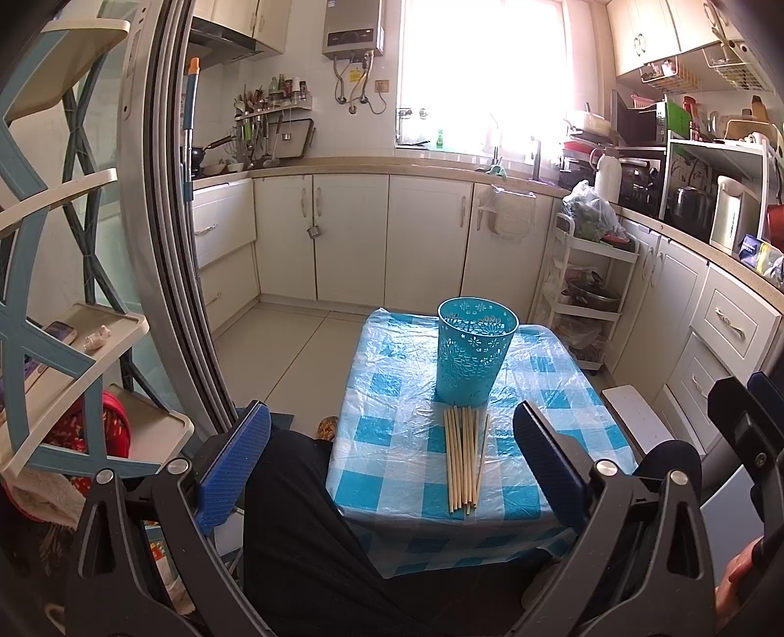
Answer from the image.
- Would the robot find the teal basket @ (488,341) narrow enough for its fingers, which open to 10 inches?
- Yes
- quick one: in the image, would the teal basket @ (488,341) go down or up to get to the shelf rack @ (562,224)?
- Up
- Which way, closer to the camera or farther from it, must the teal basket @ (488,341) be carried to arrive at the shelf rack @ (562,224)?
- Farther
